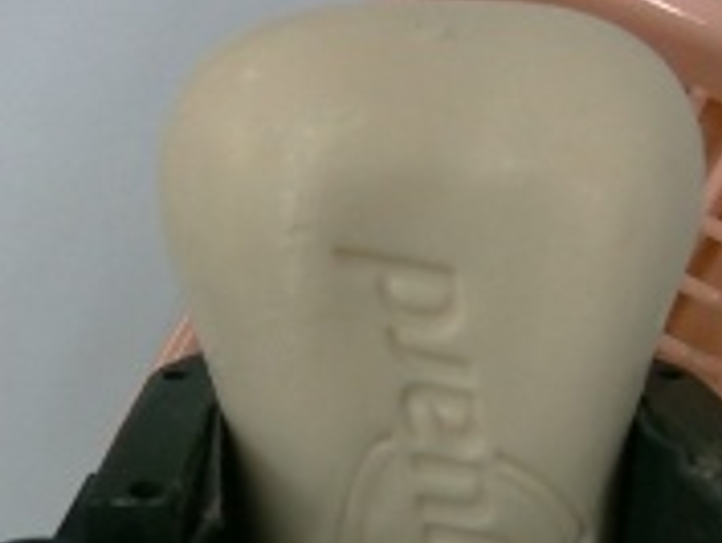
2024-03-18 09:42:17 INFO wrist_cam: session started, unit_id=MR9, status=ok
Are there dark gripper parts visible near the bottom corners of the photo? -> Yes, on both sides.
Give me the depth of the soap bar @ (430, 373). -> 7.2 cm
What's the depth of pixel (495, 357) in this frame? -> 7.2 cm
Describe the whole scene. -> A smooth, cream-coloured bar with raised lettering fills most of the view, with black gripper parts at the lower left and lower right. Behind it is a pinkish-orange plastic item with slatted openings. A plain pale grey-blue surface fills the left side of the background.
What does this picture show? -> It shows a close-up of a pale cream bar with rounded corners and raised lettering, with dark gripper parts on either side.
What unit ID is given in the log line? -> The unit ID in the log line is MR9.
